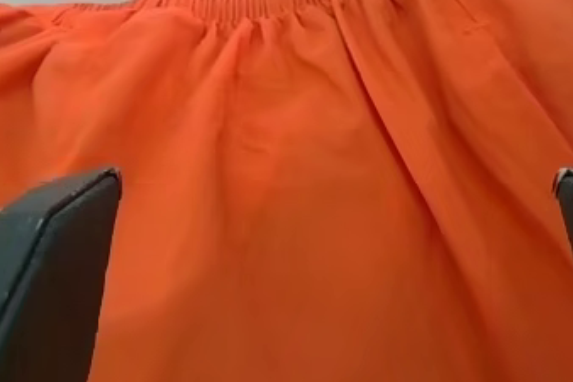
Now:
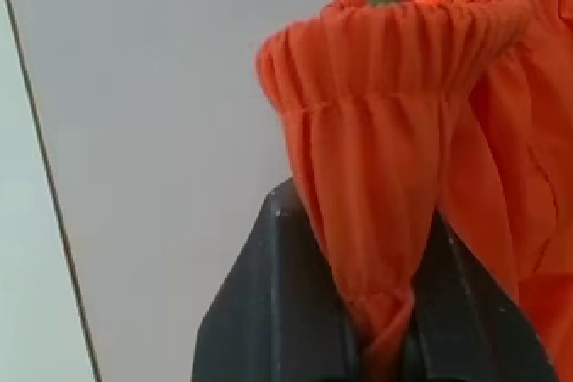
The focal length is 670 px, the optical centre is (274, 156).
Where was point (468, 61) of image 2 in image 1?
on the gripper
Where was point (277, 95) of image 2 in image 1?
moved
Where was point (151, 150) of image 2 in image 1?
out of view
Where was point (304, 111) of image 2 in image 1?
moved
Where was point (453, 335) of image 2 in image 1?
on the gripper
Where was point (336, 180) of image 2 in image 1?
moved
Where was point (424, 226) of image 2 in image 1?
on the gripper
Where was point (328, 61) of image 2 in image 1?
moved
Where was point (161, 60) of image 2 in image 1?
out of view
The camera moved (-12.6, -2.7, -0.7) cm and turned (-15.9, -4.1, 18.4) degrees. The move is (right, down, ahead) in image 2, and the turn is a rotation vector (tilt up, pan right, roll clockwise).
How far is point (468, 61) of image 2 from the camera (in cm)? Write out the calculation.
Match in image 1: it moves with the camera, so can't triangulate
Depth by eye ≈ 6.6 cm
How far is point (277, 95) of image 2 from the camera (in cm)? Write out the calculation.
Match in image 1: it moved, so can't triangulate
Depth by eye ≈ 6.7 cm
